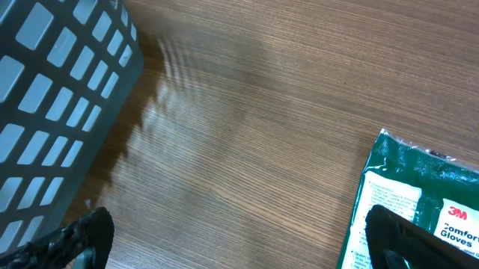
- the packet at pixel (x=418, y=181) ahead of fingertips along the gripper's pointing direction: 0.120 metres.
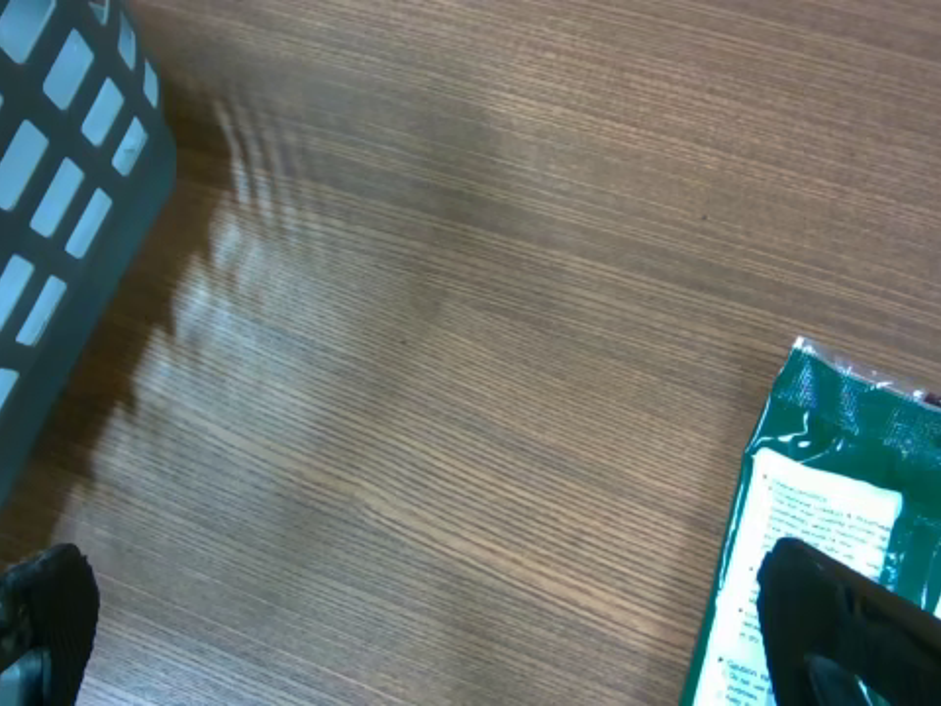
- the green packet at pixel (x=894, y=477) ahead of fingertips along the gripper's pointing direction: 0.120 metres.
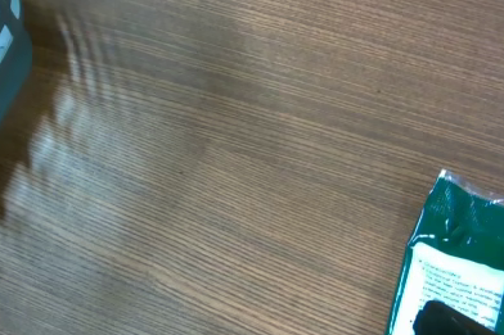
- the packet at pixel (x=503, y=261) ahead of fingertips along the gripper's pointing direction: 0.120 metres.
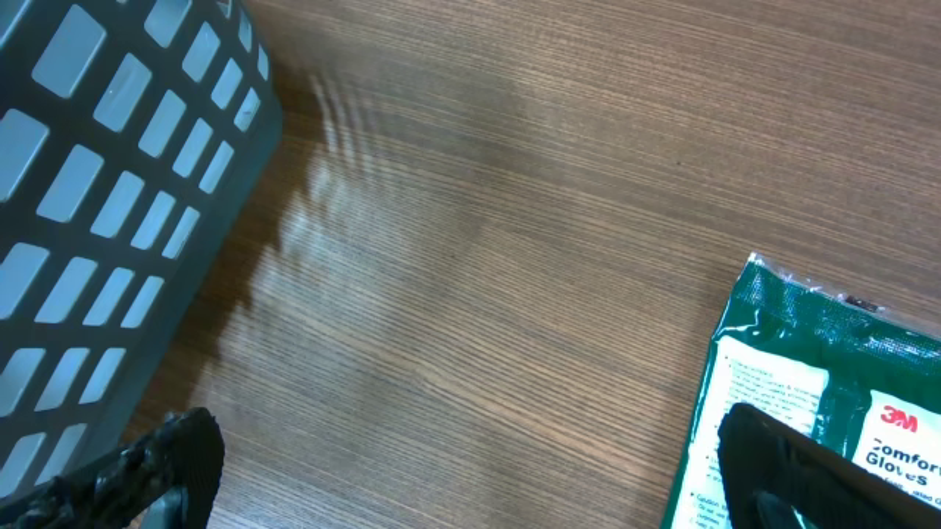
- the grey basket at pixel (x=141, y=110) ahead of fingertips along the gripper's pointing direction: 0.118 metres.
